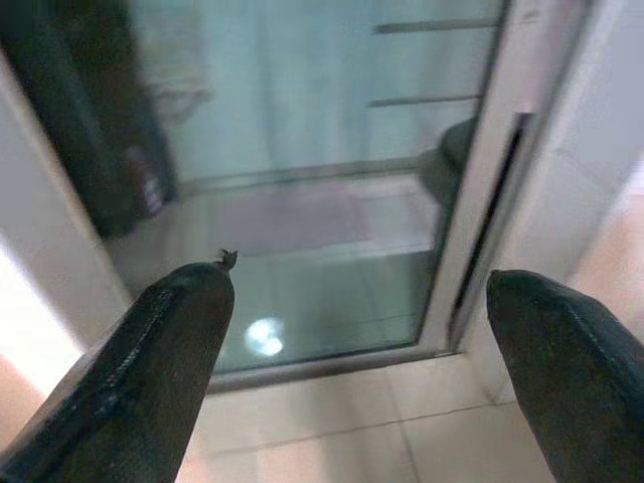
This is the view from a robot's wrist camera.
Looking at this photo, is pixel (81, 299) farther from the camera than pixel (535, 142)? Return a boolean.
false

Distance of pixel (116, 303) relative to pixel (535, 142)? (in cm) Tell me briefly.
Just about 67.4cm.

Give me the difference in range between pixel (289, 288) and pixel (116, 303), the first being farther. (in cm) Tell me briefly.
Estimated 27.6cm.

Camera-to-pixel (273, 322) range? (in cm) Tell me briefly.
Roughly 86.6cm from the viewpoint.

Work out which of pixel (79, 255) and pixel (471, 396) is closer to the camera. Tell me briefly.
Looks like pixel (79, 255).

